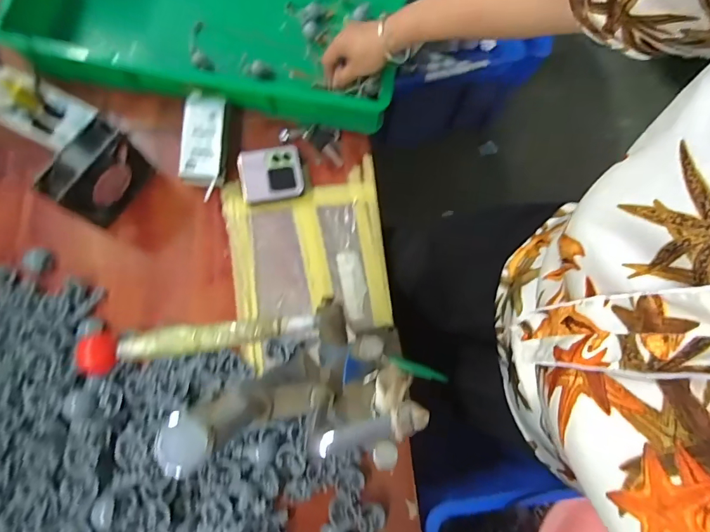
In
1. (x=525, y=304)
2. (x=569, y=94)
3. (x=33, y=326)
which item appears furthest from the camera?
(x=569, y=94)

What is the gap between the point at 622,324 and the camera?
0.795 ft

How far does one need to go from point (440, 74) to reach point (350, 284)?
0.611 m

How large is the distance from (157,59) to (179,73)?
42 mm

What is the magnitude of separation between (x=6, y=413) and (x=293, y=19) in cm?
70.8

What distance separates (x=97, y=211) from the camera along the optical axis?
564 mm

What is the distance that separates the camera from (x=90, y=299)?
0.576 m

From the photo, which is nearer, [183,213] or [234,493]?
[234,493]

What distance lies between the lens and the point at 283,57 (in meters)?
0.708

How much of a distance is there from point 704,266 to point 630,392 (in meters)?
0.079

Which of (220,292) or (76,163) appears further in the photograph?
(220,292)

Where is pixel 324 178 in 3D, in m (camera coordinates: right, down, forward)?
(-0.046, -0.135, 0.630)

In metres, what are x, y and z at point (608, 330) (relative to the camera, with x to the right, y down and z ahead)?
(0.155, 0.040, 0.251)

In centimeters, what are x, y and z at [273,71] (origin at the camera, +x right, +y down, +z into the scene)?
(-13.0, -30.9, 65.4)

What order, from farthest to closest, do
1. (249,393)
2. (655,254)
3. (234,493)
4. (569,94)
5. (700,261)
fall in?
(569,94)
(234,493)
(249,393)
(655,254)
(700,261)

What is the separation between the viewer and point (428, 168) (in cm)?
172.5

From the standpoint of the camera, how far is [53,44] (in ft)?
1.880

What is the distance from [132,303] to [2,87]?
1.172ft

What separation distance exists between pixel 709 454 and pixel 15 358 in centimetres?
70.5

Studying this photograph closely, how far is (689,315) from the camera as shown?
203mm

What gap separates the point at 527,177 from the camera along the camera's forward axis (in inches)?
69.38

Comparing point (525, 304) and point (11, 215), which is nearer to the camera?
point (525, 304)

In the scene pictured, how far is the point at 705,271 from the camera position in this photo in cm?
19.4
